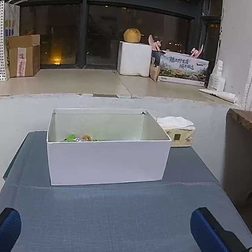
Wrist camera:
the white open box near (x=108, y=160) - width: 11.1 in
the blue-grey table near (x=111, y=236) depth estimate: 14.6 in
